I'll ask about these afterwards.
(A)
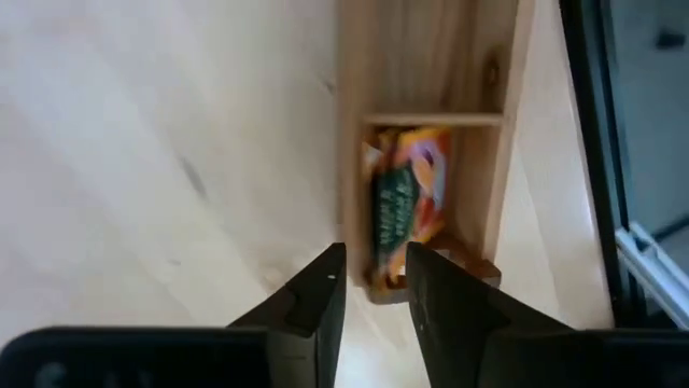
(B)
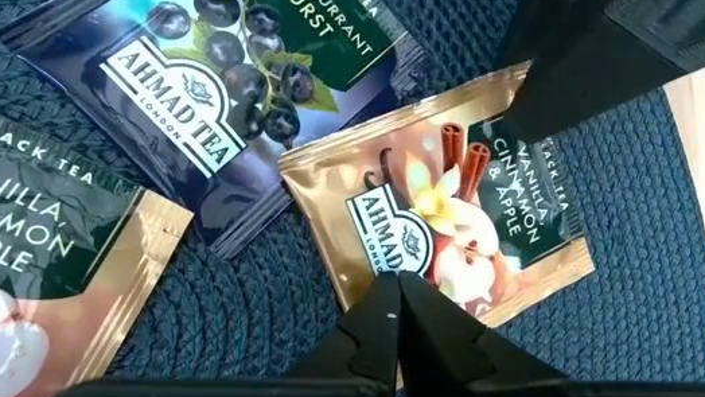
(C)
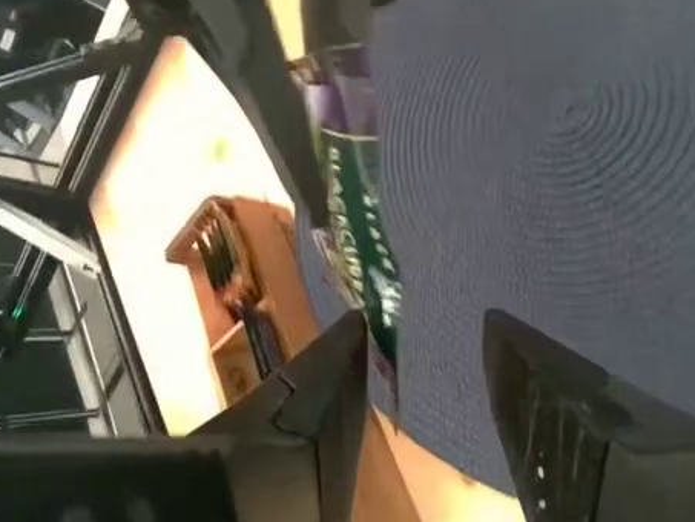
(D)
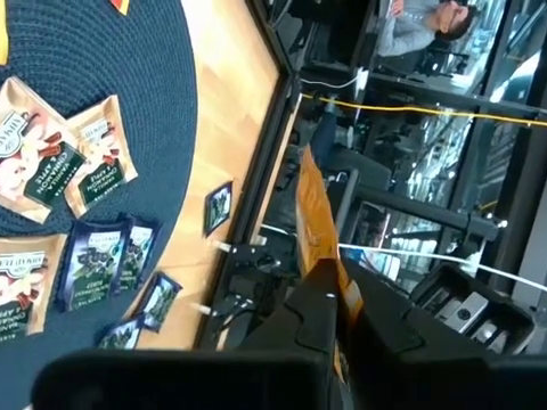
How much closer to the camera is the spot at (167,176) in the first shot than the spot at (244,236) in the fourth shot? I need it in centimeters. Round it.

47 centimetres

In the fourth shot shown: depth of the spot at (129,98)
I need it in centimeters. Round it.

roughly 31 centimetres

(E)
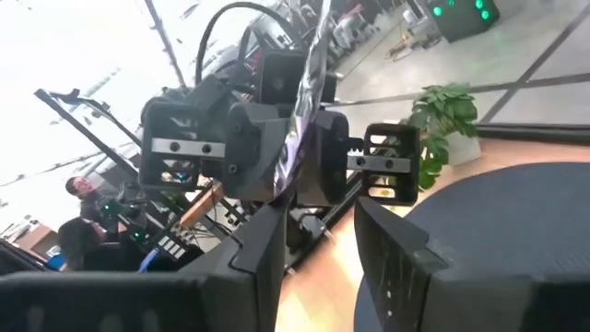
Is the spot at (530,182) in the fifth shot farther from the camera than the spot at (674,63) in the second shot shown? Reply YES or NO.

YES

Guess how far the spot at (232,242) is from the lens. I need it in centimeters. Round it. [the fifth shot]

roughly 7 centimetres

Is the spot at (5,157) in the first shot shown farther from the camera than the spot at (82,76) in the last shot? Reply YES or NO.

NO

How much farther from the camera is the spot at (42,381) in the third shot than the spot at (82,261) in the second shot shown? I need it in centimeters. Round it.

225 centimetres

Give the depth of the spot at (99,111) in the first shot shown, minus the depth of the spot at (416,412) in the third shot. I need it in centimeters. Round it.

-11 centimetres

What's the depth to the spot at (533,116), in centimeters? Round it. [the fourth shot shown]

roughly 293 centimetres

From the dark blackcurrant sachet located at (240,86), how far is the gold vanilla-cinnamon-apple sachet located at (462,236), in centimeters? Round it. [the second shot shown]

roughly 7 centimetres

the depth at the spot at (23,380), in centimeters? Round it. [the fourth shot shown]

roughly 29 centimetres

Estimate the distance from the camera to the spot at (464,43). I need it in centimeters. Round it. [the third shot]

roughly 29 centimetres

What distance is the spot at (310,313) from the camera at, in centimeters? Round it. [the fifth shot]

roughly 50 centimetres

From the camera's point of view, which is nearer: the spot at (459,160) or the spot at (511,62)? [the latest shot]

the spot at (459,160)

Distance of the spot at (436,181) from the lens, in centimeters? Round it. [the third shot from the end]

roughly 29 centimetres

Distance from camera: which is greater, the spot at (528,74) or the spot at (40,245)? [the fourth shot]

the spot at (528,74)

